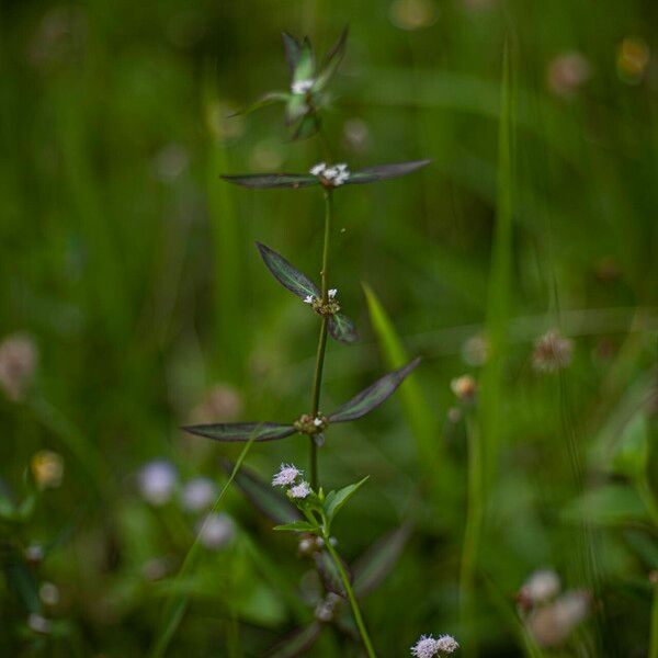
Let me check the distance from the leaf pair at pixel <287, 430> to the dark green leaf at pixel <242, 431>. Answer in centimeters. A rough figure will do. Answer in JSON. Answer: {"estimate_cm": 1}
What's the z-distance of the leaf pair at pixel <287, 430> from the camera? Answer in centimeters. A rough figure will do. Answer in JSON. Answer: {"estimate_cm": 30}
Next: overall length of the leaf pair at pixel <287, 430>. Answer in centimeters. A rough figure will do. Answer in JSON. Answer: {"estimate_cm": 6}
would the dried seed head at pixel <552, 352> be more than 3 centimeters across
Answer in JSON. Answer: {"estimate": false}
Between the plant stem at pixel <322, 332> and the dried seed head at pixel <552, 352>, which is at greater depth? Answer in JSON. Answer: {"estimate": "dried seed head"}
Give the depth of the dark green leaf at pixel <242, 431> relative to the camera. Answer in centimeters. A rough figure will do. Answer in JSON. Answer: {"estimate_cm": 29}
